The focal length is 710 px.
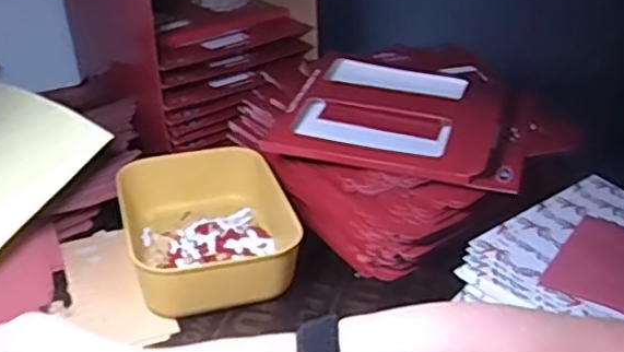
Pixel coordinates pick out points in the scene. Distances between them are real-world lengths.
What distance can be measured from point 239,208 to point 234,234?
0.195ft

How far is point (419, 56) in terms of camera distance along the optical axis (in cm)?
83.2

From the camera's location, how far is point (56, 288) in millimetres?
623

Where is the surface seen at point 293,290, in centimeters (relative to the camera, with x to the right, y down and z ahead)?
(-1.5, 9.8, 61.5)

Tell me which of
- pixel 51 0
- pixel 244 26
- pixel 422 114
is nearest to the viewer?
pixel 422 114

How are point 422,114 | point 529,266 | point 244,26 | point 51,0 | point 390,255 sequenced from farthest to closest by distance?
1. point 51,0
2. point 244,26
3. point 422,114
4. point 390,255
5. point 529,266

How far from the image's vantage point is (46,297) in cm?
60.8

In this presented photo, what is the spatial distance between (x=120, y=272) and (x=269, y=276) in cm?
13.9

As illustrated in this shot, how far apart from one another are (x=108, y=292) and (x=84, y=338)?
249mm

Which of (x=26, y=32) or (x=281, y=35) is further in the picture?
(x=26, y=32)

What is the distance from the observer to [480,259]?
57.4 cm

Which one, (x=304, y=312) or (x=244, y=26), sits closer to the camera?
(x=304, y=312)

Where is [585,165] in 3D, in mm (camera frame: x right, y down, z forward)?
(318, -12, 803)

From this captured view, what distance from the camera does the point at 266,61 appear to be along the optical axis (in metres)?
0.836

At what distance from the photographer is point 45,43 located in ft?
3.177

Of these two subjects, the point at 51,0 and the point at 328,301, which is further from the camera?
the point at 51,0

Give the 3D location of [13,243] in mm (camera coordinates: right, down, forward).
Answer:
(-241, 54, 597)

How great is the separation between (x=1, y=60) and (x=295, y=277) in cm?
58.7

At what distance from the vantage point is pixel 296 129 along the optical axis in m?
0.682

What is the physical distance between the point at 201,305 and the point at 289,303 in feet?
0.237

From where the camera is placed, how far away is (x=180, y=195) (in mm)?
720

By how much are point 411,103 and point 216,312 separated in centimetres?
28.7

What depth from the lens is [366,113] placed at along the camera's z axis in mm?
718
